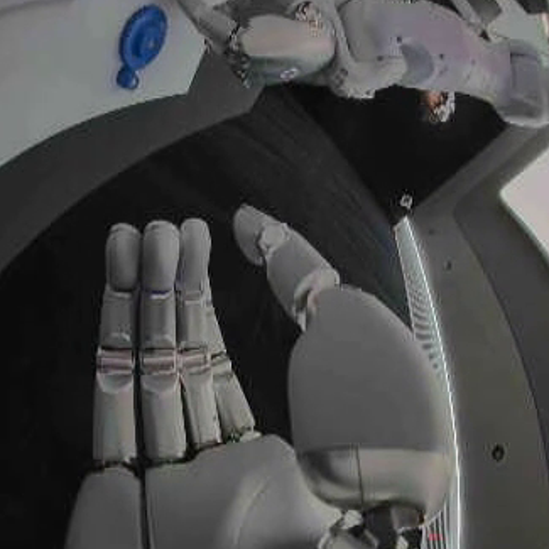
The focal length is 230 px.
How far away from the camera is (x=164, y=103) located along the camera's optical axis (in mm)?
315

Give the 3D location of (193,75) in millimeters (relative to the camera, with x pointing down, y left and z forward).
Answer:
(-281, 134, 329)

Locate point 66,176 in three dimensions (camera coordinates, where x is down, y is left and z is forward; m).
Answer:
(-0.106, 0.251, 0.200)

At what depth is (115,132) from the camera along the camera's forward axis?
24.8cm

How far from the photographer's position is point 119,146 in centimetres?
27.3

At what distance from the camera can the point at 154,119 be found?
0.317 metres

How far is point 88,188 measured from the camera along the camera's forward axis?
25.8cm

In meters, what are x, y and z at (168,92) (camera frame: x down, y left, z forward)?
(-0.236, 0.162, 0.297)

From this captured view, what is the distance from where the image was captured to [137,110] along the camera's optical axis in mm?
264

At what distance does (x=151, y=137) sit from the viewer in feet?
1.130

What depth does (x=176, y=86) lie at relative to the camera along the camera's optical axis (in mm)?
308

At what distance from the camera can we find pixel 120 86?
189 mm
